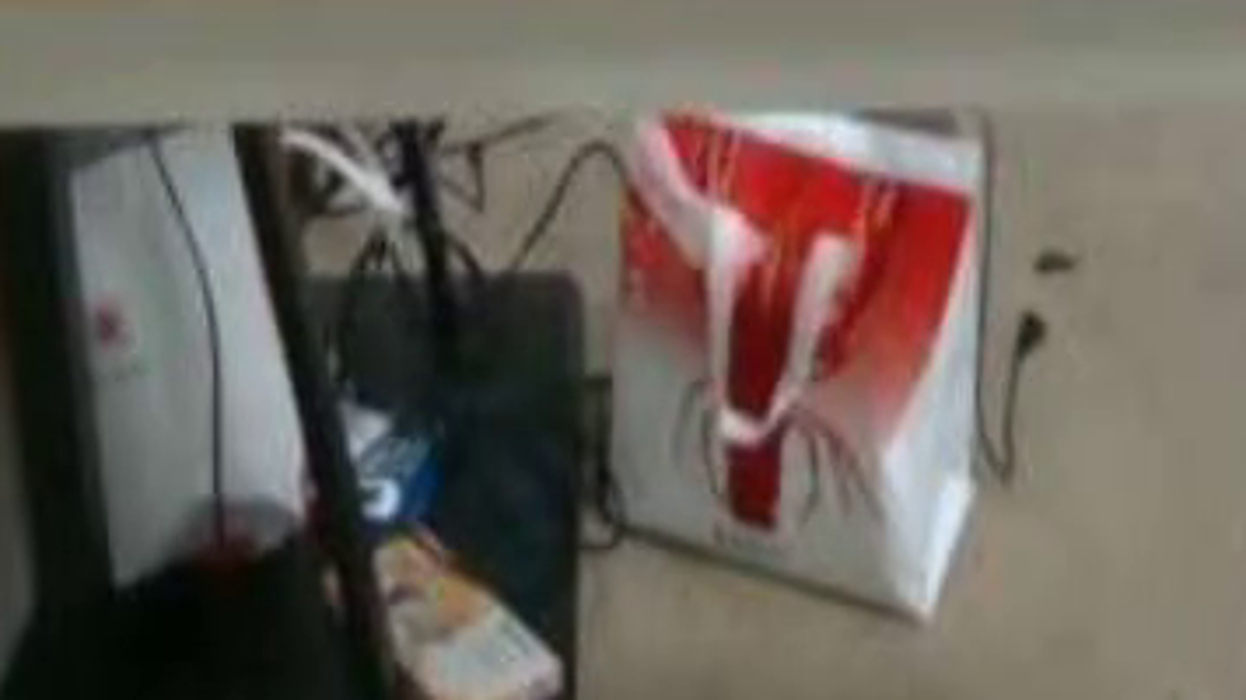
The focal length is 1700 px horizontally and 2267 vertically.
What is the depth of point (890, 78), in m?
0.191
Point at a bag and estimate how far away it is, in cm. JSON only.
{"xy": [799, 250], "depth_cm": 131.7}
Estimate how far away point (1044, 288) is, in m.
1.810
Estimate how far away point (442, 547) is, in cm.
131.8
